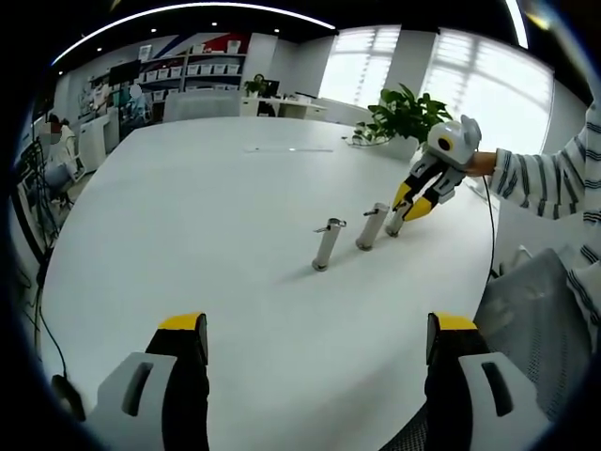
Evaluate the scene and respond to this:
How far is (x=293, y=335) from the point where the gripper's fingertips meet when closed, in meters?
0.06

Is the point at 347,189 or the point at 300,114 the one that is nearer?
the point at 347,189

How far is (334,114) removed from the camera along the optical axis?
10.408ft

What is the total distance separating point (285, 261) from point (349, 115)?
344.4 centimetres

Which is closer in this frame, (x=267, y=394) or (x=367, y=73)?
(x=267, y=394)

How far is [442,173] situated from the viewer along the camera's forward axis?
0.882ft

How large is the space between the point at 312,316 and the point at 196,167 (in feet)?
1.19

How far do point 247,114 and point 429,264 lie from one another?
289.2cm

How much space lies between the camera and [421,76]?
5.811ft

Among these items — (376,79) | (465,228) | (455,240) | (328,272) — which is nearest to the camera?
(328,272)

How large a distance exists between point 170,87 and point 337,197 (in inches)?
202.26

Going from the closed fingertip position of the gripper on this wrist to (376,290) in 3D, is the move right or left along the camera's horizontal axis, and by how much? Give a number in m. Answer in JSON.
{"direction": "right", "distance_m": 0.069}

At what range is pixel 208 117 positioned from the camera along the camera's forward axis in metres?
0.79

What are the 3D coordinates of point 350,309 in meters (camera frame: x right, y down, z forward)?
(0.038, 0.080, 0.187)

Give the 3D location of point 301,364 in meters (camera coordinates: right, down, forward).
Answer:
(-0.009, 0.109, 0.136)

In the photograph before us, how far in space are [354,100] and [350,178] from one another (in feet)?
10.74

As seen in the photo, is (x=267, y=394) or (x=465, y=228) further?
(x=465, y=228)

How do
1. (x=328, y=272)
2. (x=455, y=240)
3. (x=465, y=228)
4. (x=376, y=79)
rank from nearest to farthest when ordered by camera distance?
(x=328, y=272) → (x=455, y=240) → (x=465, y=228) → (x=376, y=79)

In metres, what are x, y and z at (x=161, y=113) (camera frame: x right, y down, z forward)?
(-3.205, -2.483, 2.743)

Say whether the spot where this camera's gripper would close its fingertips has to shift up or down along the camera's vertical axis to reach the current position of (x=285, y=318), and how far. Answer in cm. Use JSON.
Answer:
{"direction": "down", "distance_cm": 2.1}

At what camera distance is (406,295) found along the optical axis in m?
0.21

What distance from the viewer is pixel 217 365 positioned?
11.6cm

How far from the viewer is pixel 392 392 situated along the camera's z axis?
121 mm

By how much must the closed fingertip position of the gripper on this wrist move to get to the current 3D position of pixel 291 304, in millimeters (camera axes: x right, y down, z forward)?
(-24, 12, 63)

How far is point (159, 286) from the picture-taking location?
5.88 inches

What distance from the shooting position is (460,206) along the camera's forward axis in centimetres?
56.6

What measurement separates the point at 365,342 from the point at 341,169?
1.380 feet
